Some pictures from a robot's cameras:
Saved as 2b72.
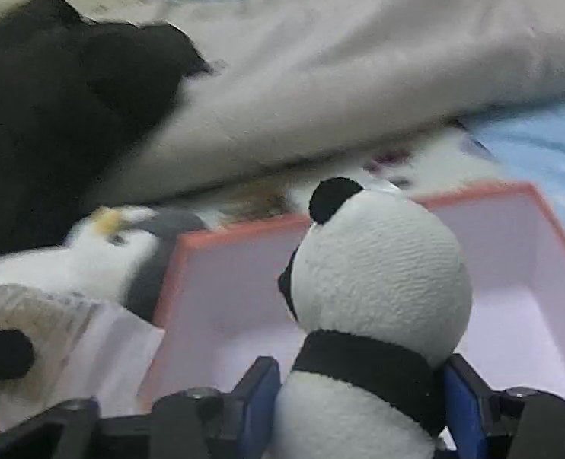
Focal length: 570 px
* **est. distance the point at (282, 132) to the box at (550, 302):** 37.4 cm.
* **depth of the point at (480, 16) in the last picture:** 91.7 cm.
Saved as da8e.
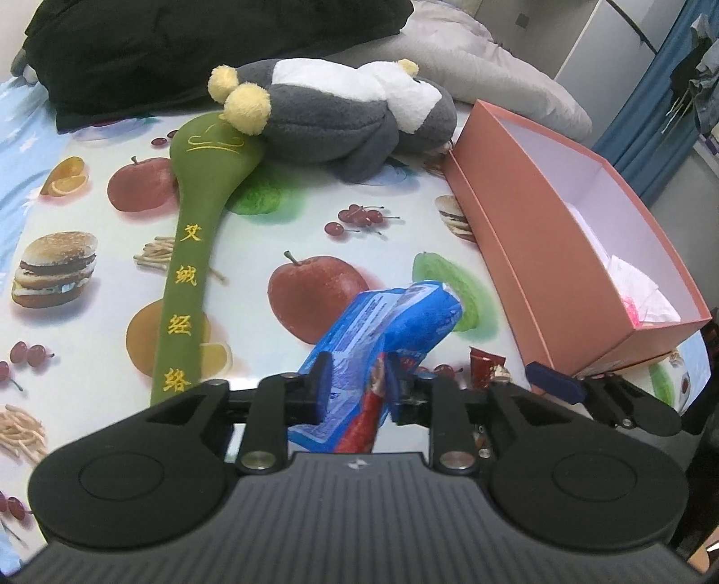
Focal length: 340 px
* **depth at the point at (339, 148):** 32.6 cm.
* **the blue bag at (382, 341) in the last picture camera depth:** 16.2 cm.
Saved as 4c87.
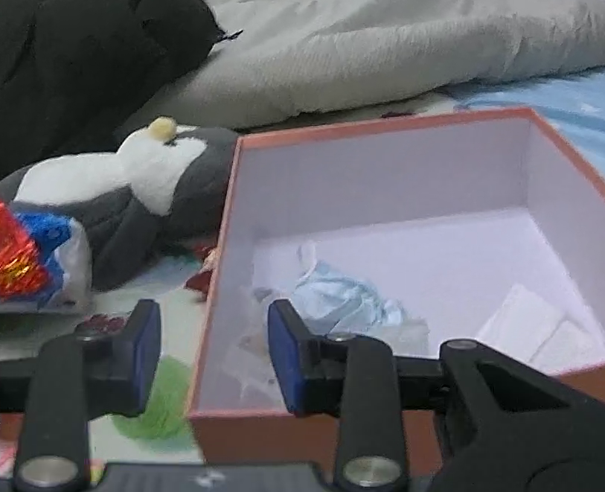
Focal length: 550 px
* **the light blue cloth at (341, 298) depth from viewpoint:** 46.0 cm.
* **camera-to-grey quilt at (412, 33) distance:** 76.8 cm.
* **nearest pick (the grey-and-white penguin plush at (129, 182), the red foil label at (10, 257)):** The red foil label.
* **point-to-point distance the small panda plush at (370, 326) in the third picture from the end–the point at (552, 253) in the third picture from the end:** 34.7 cm.
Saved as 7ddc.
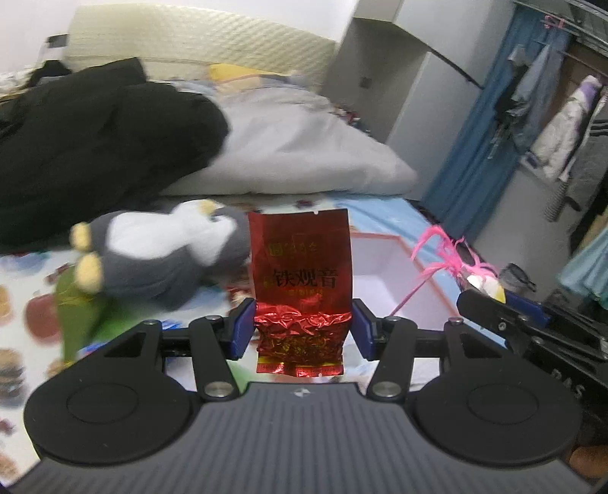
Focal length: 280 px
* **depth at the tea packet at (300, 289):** 14.3 cm.
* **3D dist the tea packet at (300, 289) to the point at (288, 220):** 3.6 cm.
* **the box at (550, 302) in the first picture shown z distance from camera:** 43.3 cm.
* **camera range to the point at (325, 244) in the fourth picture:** 13.5 cm.
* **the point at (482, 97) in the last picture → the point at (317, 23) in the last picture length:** 142.6 cm.
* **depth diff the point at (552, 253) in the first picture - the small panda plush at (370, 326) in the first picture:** 28.8 cm.
